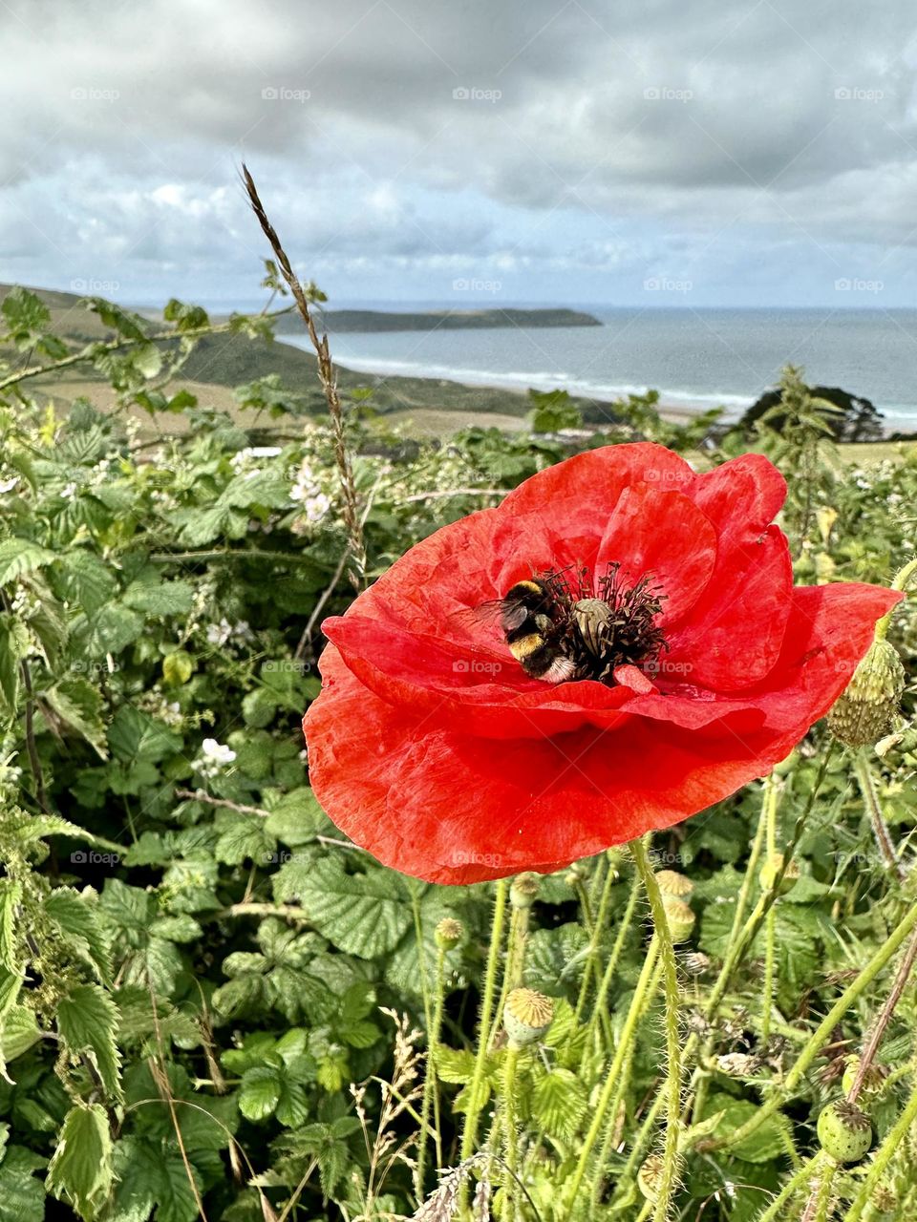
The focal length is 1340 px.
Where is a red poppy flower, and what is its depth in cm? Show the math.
Pixel: (587, 737)
Endpoints: (313, 786), (890, 590)
Apparent size = √((890 − 313)² + (786 − 590)²) = 609 px
Physical size ≈ 8.7 cm
Depth = focal length × physical size / apparent size = 1340 × 8.7 / 609 = 19.1 cm
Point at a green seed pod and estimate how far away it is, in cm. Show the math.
Pixel: (869, 698)
Endpoints: (847, 746), (893, 646)
Apparent size = √((893 − 847)² + (746 − 646)²) = 110 px
Physical size ≈ 1.7 cm
Depth = focal length × physical size / apparent size = 1340 × 1.7 / 110 = 20.7 cm
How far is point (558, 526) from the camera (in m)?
0.230
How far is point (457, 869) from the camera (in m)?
0.174
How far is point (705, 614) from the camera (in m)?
0.212
